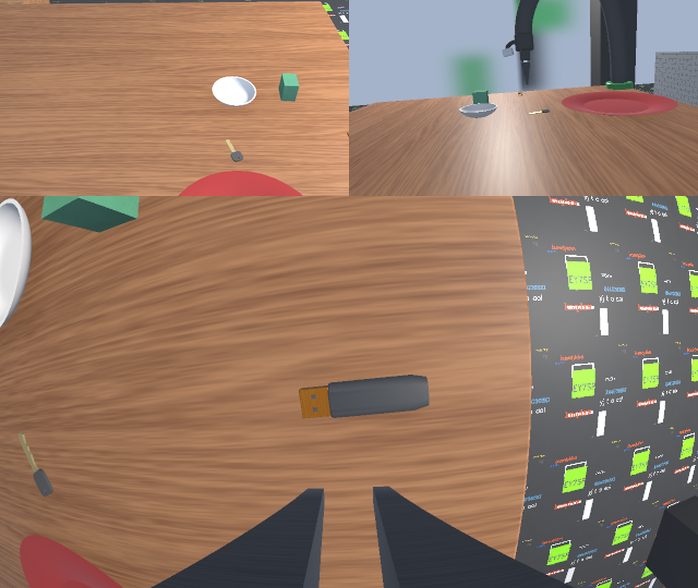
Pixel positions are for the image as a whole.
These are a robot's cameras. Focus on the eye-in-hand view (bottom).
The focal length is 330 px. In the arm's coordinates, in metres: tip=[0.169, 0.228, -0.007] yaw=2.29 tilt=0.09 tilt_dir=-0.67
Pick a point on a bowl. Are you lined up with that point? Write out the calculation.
Bowl: pixel (12, 256)
Where the gripper would land: (354, 454)
Gap right in the image ≈ -0.239 m
Gap up in the image ≈ 0.127 m
Image right, in the arm's axes = (cos(yaw), sin(yaw)) = (cos(2.29), sin(2.29)) = (-0.659, 0.752)
Image up, in the arm's axes = (-sin(yaw), cos(yaw)) = (-0.752, -0.659)
Move = gap right × image right + gap up × image up = -0.239 × (-0.659, 0.752) + 0.127 × (-0.752, -0.659) = (0.062, -0.263) m
New position = tip + move = (0.169, 0.228) + (0.062, -0.263) = (0.231, -0.035) m
Distance to move = √(0.062² + (-0.263)²) = 0.270 m
Lined up (within 0.02 m)? 0.270 ≥ 0.02, so no
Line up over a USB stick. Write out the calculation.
USB stick: pixel (365, 396)
Where the gripper would land: (354, 454)
Gap right in the image ≈ 0.005 m
Gap up in the image ≈ 0.027 m
Image right, in the arm's axes = (cos(yaw), sin(yaw)) = (cos(2.29), sin(2.29)) = (-0.659, 0.752)
Image up, in the arm's axes = (-sin(yaw), cos(yaw)) = (-0.752, -0.659)
Move = gap right × image right + gap up × image up = 0.005 × (-0.659, 0.752) + 0.027 × (-0.752, -0.659) = (-0.024, -0.014) m
New position = tip + move = (0.169, 0.228) + (-0.024, -0.014) = (0.145, 0.214) m
Distance to move = √((-0.024)² + (-0.014)²) = 0.028 m
Lined up already (within 0.02 m)? 0.028 ≥ 0.02, so no
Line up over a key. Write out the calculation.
Key: pixel (38, 473)
Where the gripper would land: (354, 454)
Gap right in the image ≈ -0.237 m
Gap up in the image ≈ -0.033 m
Image right, in the arm's axes = (cos(yaw), sin(yaw)) = (cos(2.29), sin(2.29)) = (-0.659, 0.752)
Image up, in the arm's axes = (-sin(yaw), cos(yaw)) = (-0.752, -0.659)
Move = gap right × image right + gap up × image up = -0.237 × (-0.659, 0.752) + (-0.033) × (-0.752, -0.659) = (0.181, -0.156) m
New position = tip + move = (0.169, 0.228) + (0.181, -0.156) = (0.350, 0.072) m
Distance to move = √(0.181² + (-0.156)²) = 0.239 m
Lined up already (within 0.02 m)? 0.239 ≥ 0.02, so no
